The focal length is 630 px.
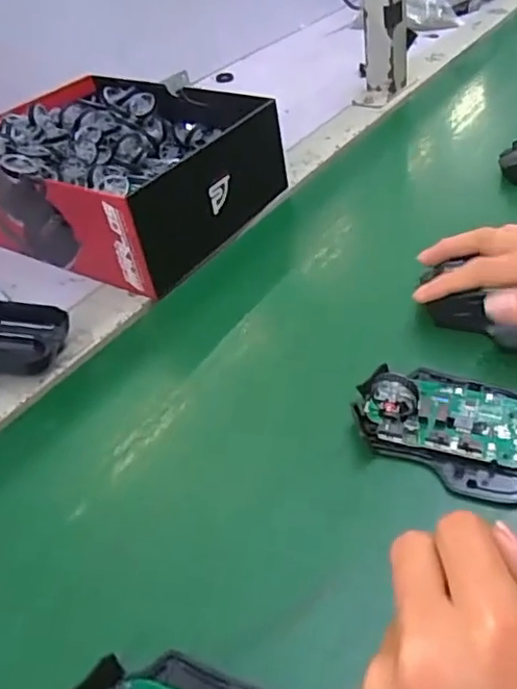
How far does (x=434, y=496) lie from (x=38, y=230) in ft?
1.225

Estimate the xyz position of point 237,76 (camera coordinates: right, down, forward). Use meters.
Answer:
(-0.030, -0.372, 0.838)

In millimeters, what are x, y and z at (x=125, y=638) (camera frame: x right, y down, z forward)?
(-64, 144, 358)

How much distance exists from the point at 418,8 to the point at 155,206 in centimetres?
62.7

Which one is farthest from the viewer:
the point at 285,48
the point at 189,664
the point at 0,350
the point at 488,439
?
the point at 285,48

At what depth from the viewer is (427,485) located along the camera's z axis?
33.6 centimetres

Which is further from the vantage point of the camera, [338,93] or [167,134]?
[338,93]

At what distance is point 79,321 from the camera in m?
0.485

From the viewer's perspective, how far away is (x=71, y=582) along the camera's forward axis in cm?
36.9

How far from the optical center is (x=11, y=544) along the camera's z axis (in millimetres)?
373

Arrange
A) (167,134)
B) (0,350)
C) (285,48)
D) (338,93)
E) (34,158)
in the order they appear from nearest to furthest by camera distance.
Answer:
(0,350) → (34,158) → (167,134) → (338,93) → (285,48)

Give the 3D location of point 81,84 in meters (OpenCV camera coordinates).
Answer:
(-0.181, -0.268, 0.638)

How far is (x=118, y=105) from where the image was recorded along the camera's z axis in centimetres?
60.6

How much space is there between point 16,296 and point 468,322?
352mm

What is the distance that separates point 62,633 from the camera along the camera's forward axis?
359 millimetres

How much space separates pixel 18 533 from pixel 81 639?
0.064 meters

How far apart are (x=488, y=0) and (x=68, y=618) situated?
3.403 ft

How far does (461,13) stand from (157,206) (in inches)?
26.25

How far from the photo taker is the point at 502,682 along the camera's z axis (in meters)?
0.188

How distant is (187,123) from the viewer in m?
0.586

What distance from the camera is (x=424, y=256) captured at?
44.0 centimetres

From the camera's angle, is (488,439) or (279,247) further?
(279,247)

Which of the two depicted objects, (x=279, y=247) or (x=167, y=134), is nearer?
(x=279, y=247)
